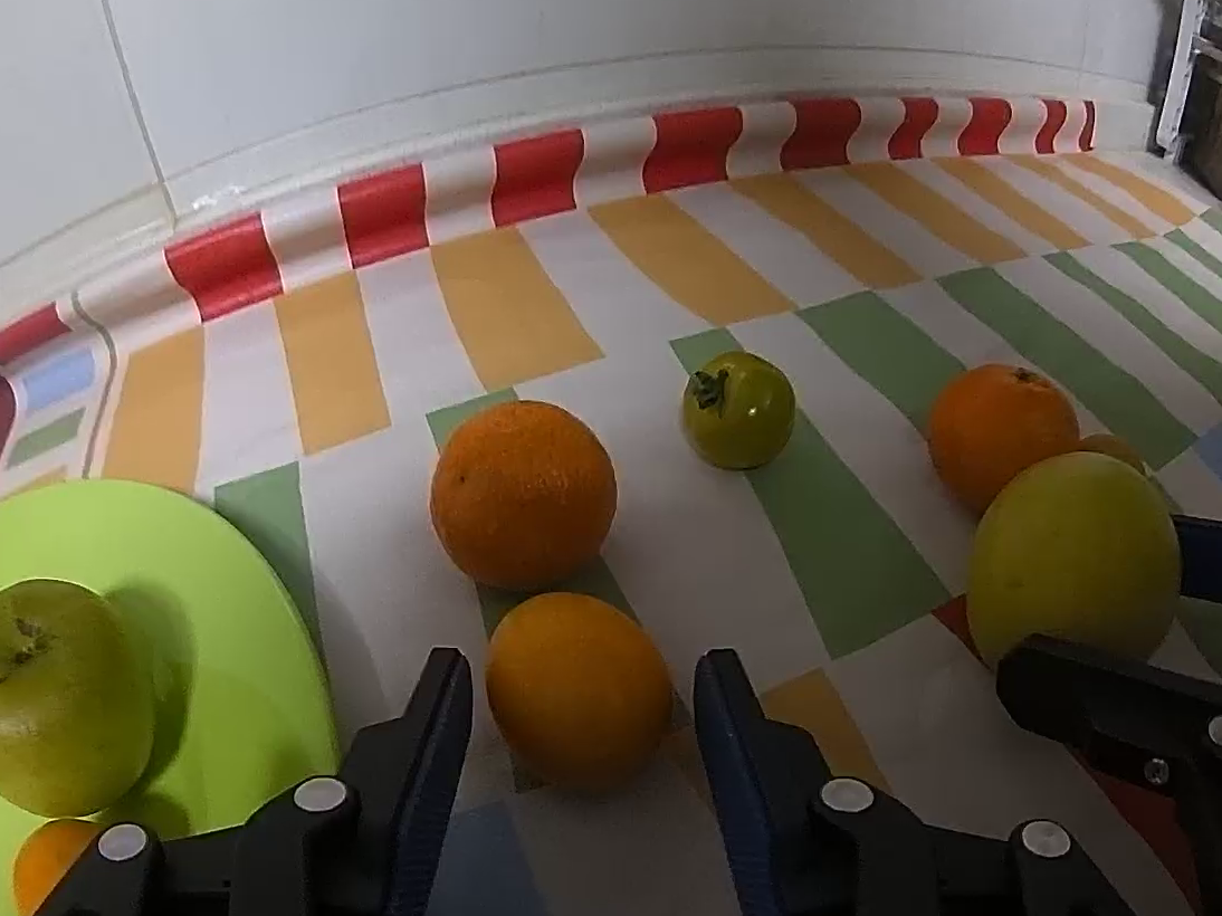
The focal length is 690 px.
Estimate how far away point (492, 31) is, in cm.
23.7
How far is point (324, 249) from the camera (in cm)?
25.4
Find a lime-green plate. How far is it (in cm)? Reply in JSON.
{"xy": [245, 723], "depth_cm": 11.9}
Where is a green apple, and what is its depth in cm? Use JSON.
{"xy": [46, 693], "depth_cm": 9.2}
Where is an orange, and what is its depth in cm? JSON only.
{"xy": [524, 482], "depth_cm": 13.6}
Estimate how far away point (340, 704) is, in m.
0.14
